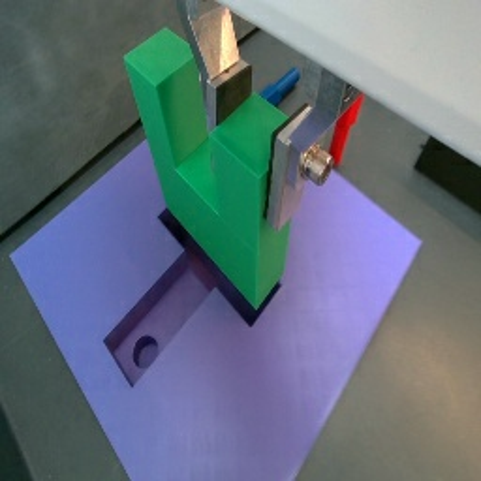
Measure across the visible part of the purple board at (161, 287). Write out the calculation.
Actual size ≈ 24.2 cm
Edges: (47, 224), (342, 386)
Size in pixels = √((342 − 47)² + (386 − 224)²) = 337 px
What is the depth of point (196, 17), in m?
0.115
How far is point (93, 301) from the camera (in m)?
0.212
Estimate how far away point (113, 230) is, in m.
0.237
